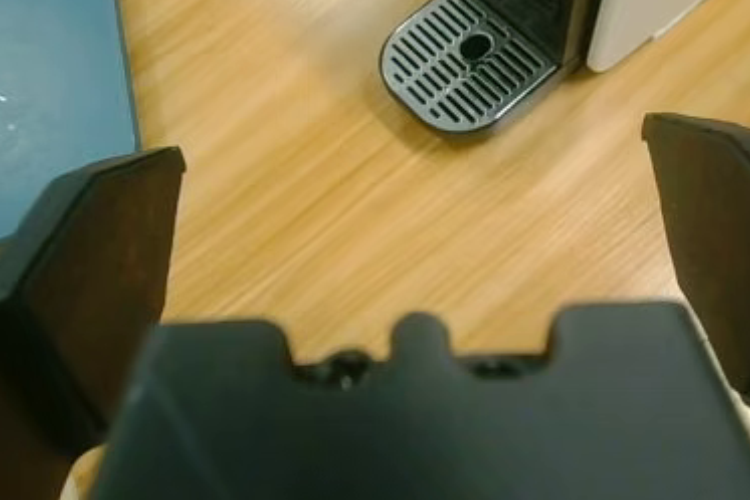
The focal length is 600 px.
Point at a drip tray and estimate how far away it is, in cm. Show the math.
Position in the image: (459, 65)
Edge pixels: (417, 116), (503, 21)
Size in pixels = sqrt((503 - 417)^2 + (116 - 21)^2) = 128 px
True size ≈ 7.3 cm
Depth = focal length * true size / size in pixels = 600 * 7.3 / 128 = 34.2 cm
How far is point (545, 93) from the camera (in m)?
0.33
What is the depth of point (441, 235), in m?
0.32
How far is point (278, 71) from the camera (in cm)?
37.2
